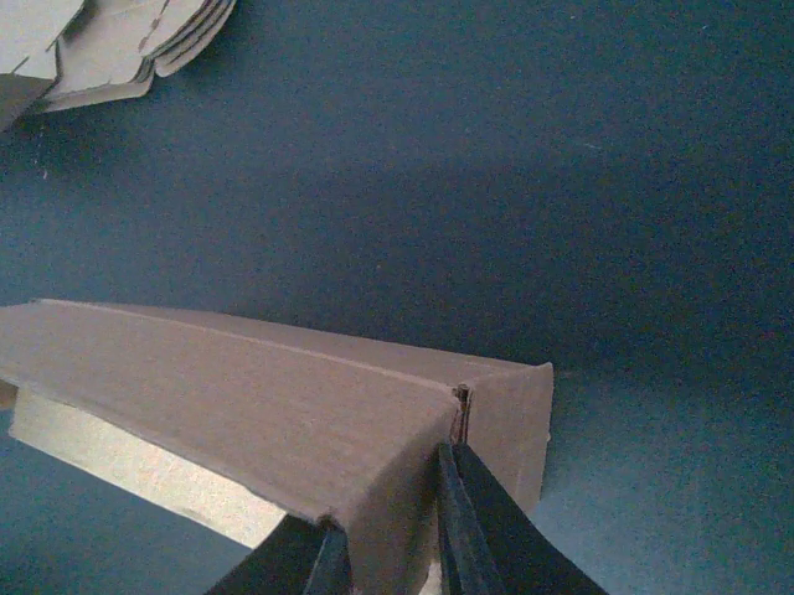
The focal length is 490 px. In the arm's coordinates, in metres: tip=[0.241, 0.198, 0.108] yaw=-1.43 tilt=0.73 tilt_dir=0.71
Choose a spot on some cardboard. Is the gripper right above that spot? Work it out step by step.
Cardboard: at (238, 422)
Spot straight below the gripper: (406, 467)
Error right in the image: about -0.020 m
Error up in the image: about 0.011 m
Image right, in the arm's axes = (cos(yaw), sin(yaw)) = (cos(-1.43), sin(-1.43)) = (0.140, -0.990)
Image up, in the arm's axes = (-sin(yaw), cos(yaw)) = (0.990, 0.140)
Move = error right * image right + error up * image up = -0.020 * (0.140, -0.990) + 0.011 * (0.990, 0.140) = (0.008, 0.021) m
New position = tip + move = (0.241, 0.198) + (0.008, 0.021) = (0.249, 0.219) m
Length of the move = sqrt(0.008^2 + 0.021^2) = 0.022 m
Lined up (within 0.02 m)? 0.022 >= 0.02, so no
